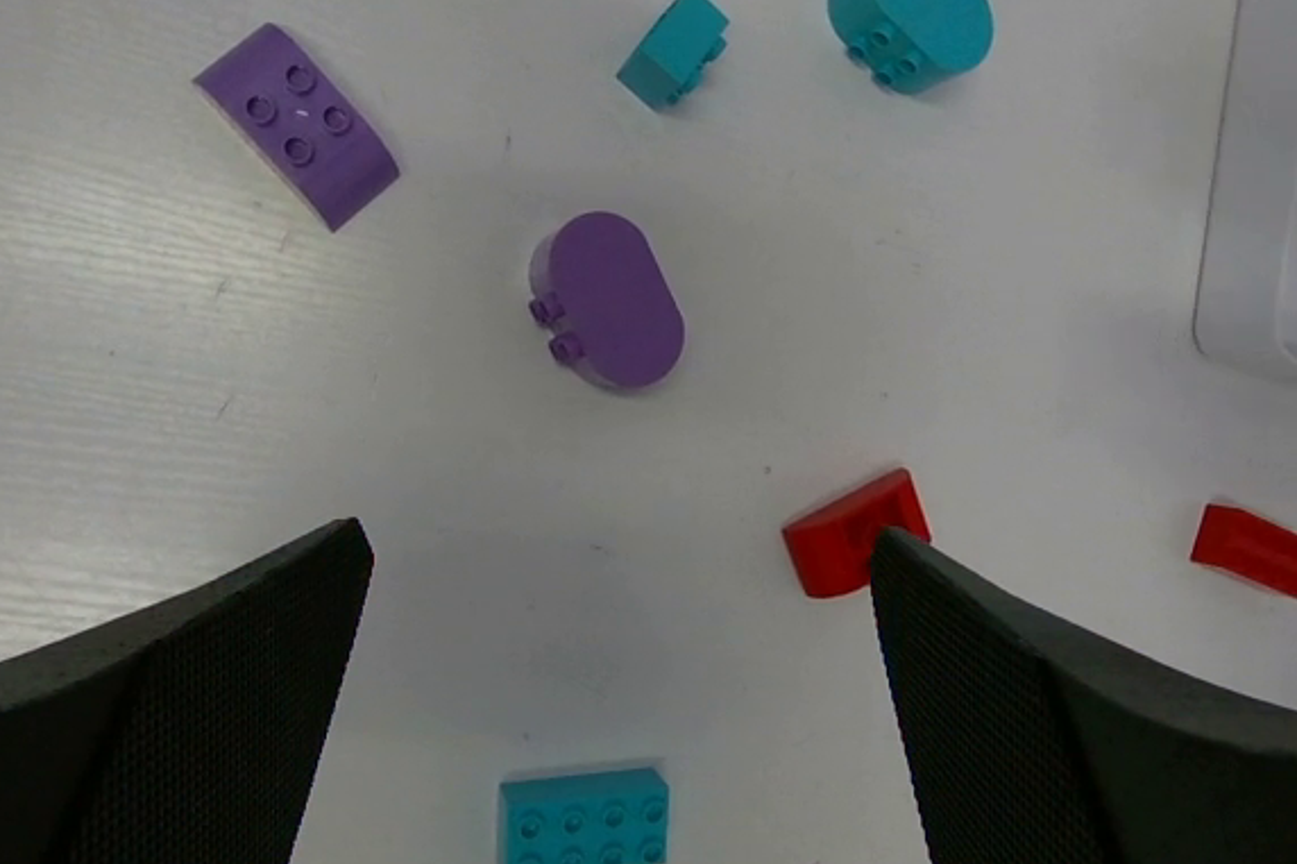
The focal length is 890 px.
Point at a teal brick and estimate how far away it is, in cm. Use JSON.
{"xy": [583, 824], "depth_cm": 32.4}
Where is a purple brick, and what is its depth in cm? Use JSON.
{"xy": [298, 94], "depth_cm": 27.6}
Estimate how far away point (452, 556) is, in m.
0.322
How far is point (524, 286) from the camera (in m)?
0.325
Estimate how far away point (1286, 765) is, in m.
0.052
